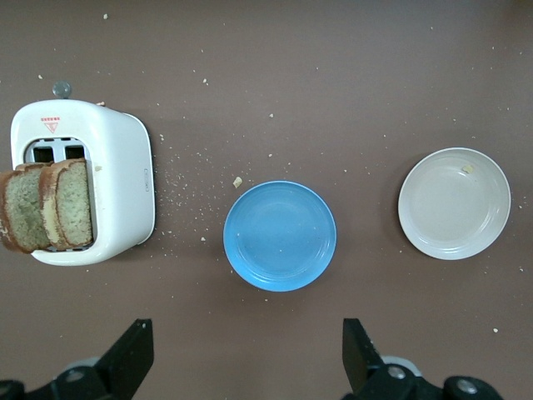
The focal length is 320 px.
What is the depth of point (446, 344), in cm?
61.2
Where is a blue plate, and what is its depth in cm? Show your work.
Pixel: (280, 232)
Endpoints: (224, 236), (336, 236)
Span in the image = 336 - 224 = 112 px
Real span ~ 19.7 cm
Distance = focal length * real span / span in the image = 320 * 19.7 / 112 = 56.3 cm
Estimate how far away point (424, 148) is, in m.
0.571
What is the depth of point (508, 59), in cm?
55.5
